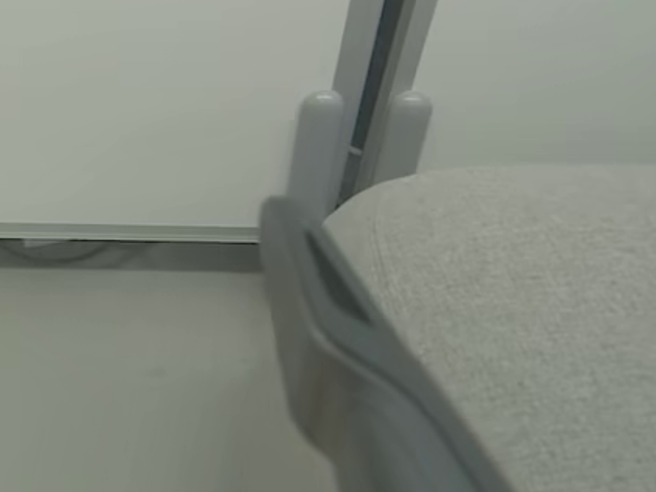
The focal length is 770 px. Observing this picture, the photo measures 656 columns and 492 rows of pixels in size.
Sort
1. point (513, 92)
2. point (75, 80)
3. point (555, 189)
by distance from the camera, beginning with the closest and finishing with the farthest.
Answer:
1. point (555, 189)
2. point (75, 80)
3. point (513, 92)

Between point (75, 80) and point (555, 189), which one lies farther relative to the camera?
point (75, 80)

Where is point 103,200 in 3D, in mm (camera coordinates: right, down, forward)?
(-220, -44, 730)

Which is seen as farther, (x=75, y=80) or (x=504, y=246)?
(x=75, y=80)

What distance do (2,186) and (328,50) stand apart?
0.34m

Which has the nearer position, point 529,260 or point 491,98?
point 529,260

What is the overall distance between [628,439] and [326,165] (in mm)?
493

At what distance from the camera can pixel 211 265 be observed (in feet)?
2.81

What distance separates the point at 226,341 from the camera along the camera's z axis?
77.5 cm

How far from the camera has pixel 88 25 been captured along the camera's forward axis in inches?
24.02

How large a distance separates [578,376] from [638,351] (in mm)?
28

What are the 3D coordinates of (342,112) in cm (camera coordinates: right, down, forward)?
(1.1, -12.3, 72.1)

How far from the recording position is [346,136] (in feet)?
2.45

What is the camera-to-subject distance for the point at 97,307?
2.533 ft

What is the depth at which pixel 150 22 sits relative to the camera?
622 mm

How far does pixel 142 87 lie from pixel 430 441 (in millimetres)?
631

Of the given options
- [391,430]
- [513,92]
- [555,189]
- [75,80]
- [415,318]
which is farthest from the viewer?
[513,92]

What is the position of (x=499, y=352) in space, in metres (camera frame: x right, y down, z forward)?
(0.063, 0.041, 0.329)

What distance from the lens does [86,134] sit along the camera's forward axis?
0.68 metres

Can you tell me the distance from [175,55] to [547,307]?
1.365 ft

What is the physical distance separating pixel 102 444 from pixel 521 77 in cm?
49.8

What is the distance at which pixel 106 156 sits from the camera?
70.0 centimetres

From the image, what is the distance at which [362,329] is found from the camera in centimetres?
8.6
